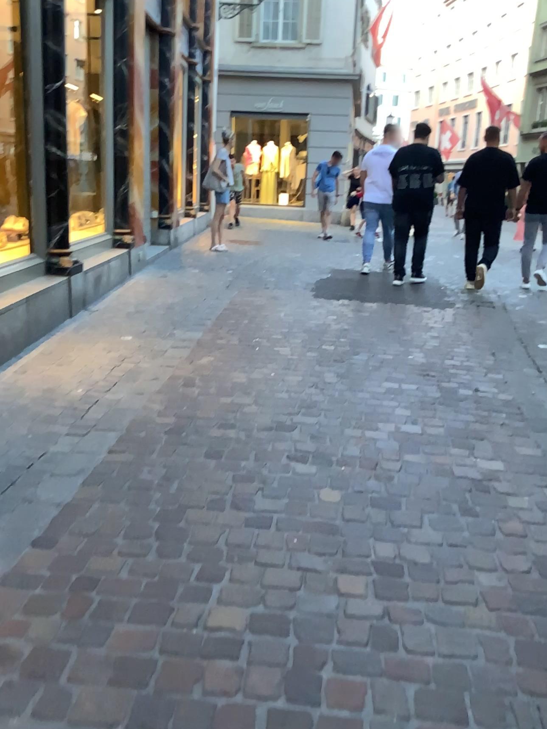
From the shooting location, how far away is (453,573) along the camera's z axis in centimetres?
218

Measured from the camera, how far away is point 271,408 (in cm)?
360

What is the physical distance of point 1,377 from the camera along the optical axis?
12.9ft

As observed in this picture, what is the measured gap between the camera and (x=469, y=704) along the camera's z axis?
1651 millimetres

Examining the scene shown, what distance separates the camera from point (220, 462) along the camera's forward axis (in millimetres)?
2935

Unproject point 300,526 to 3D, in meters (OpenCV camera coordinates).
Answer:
(0.10, 0.57, 2.43)

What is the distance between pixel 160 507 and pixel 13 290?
2.74 meters

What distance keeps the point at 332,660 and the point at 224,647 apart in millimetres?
283

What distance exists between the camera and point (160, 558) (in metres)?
2.21

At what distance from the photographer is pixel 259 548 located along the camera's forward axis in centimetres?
227

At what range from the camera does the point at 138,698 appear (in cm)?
163

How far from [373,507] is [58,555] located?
3.74 ft

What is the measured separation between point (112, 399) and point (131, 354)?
0.90 m

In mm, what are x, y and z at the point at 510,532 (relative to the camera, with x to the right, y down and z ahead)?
(851, 604, 2458)

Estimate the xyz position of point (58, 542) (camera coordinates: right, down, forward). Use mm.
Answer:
(-723, 598, 2298)

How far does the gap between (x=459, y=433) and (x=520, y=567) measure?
1.16 meters

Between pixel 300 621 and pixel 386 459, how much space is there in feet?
3.99

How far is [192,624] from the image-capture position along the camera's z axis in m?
1.89
